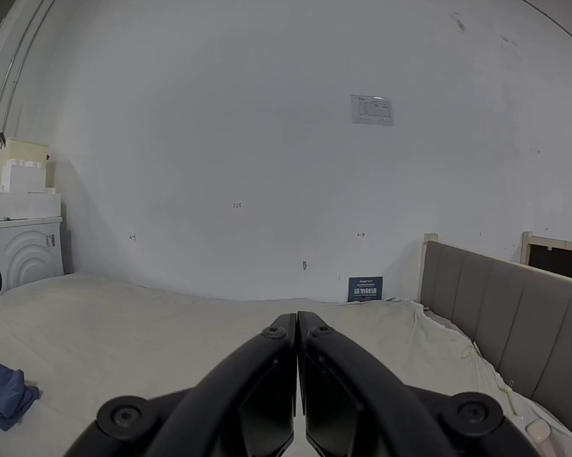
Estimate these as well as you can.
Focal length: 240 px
**Question:** how far the surface at (116, 347) from the surface at (102, 162)
**Answer:** About 118.4 centimetres.

**Question:** Measure how far the surface at (314, 272) and the surface at (497, 208) are from each other.
**Answer:** Looks like 113.4 centimetres.

**Question:** Need depth of the surface at (102, 162) from the camera.
**Answer:** I'd say 122.8 centimetres.

**Question:** Depth estimate for the surface at (171, 50), please.
**Answer:** The depth is 113.0 centimetres.

**Question:** The surface at (98, 143) is how far from the camera?
**Answer:** Close to 122.0 centimetres.

**Question:** which one is more distant the surface at (116, 347) or the surface at (314, 272)
**Answer:** My answer is the surface at (314, 272).

**Question:** Would the surface at (334, 132) be more than 200 centimetres from the camera in this shot? Reply YES or NO.
**Answer:** NO

